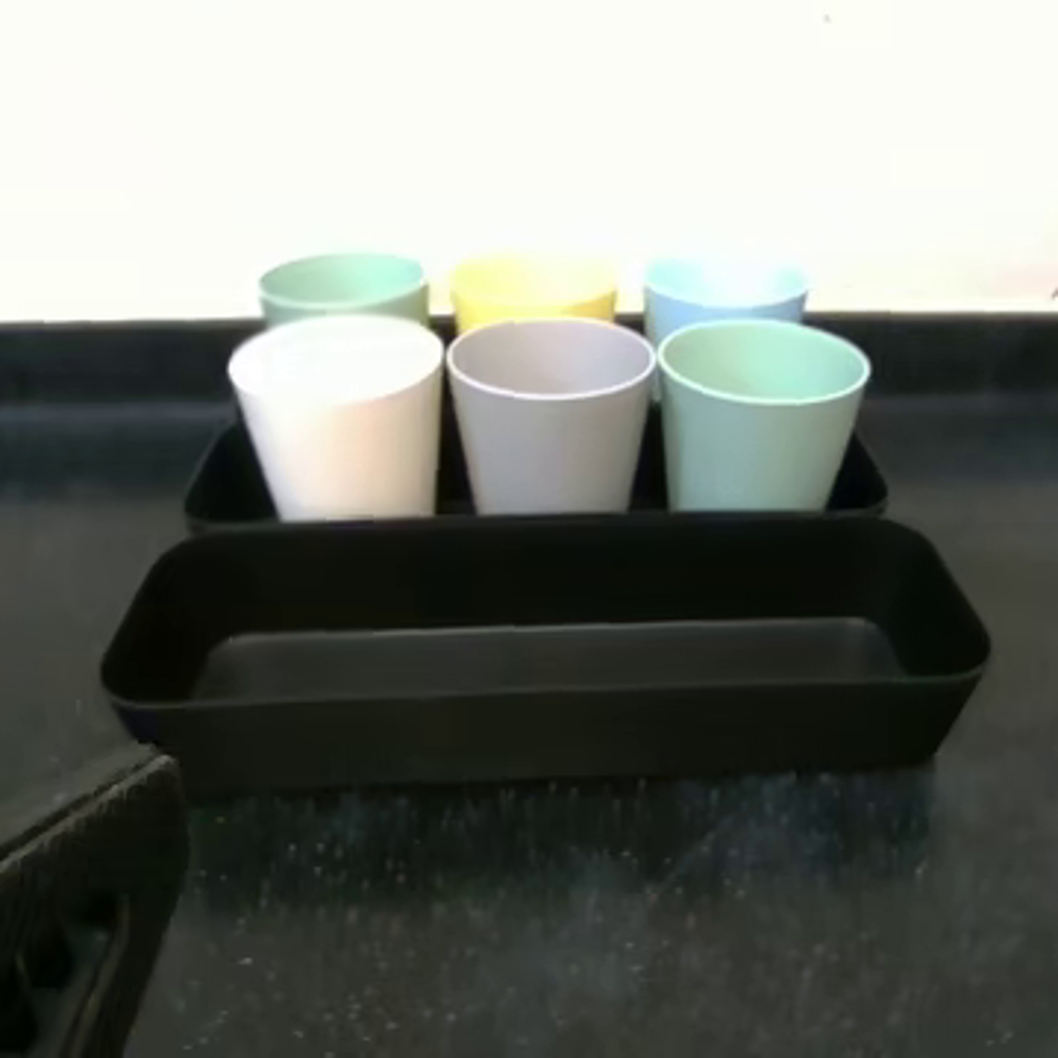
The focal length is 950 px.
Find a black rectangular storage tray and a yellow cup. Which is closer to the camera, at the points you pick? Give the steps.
Black rectangular storage tray: pixel (454, 648), depth ≈ 35.4 cm
Yellow cup: pixel (506, 283), depth ≈ 47.5 cm
Comparison: 35.4 < 47.5
Closer: black rectangular storage tray
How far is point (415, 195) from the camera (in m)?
0.502
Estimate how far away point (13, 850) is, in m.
0.075
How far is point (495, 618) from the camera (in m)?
0.361
